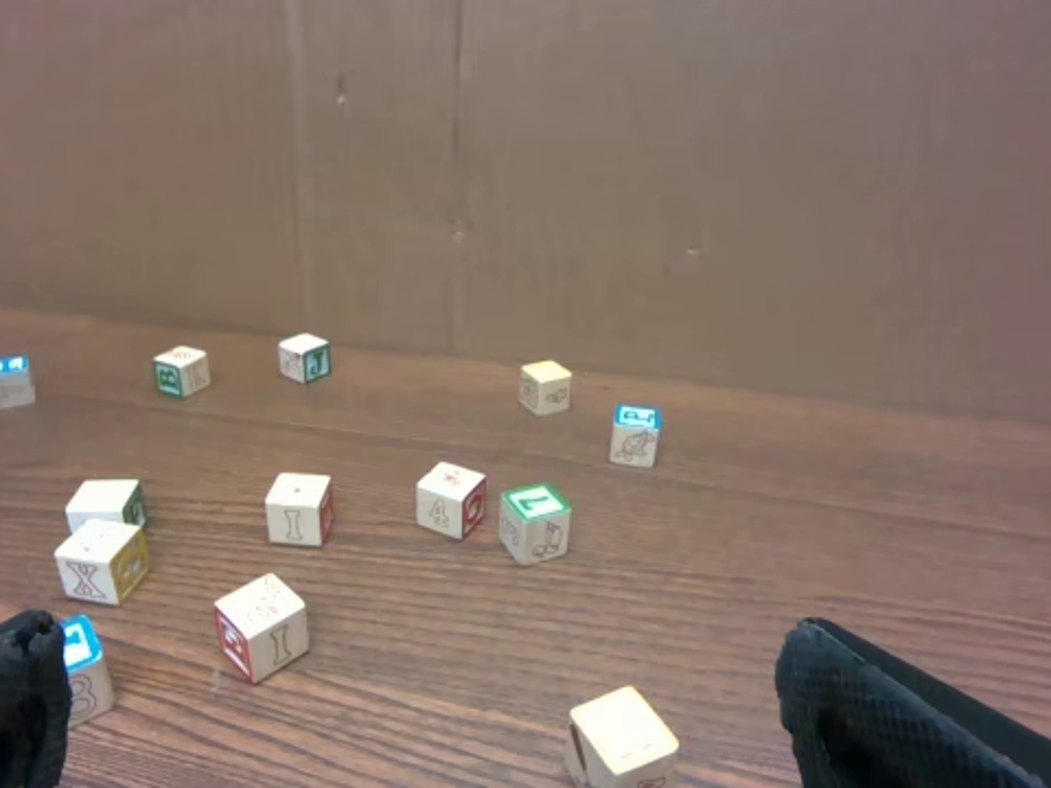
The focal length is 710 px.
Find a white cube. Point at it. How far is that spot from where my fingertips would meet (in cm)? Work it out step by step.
Where the fingertips would meet: at (439, 652), depth: about 9.5 cm
White cube: at (263, 631), depth: about 30.7 cm
Forward = object depth - fingertip depth = 30.7 - 9.5 = 21.2 cm
Right of the fingertips: about -7.6 cm
Down from the fingertips: about 6.9 cm
Distance = sqrt(forward^2 + right^2 + down^2) = sqrt(21.2^2 + (-7.6)^2 + 6.9^2) = 23.6 cm
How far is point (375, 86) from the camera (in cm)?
56.7
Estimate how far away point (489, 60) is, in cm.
53.6
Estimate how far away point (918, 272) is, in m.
0.52
